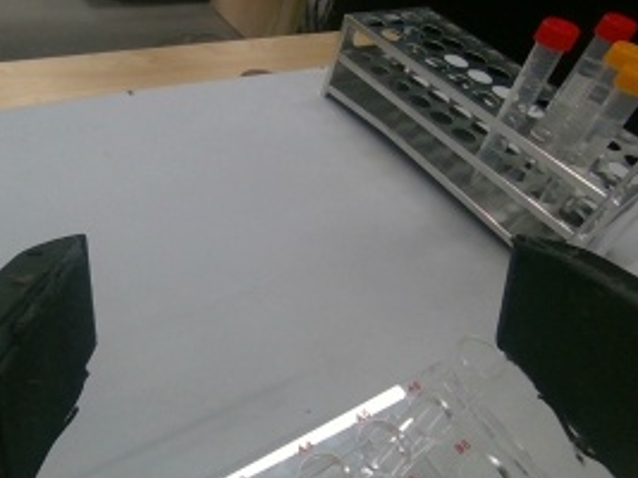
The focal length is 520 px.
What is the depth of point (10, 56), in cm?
169.5
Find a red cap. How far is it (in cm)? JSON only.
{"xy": [555, 34], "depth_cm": 29.5}
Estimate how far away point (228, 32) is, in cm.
214.8
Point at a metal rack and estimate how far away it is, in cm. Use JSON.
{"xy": [510, 185], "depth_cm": 34.5}
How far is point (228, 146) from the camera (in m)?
0.38
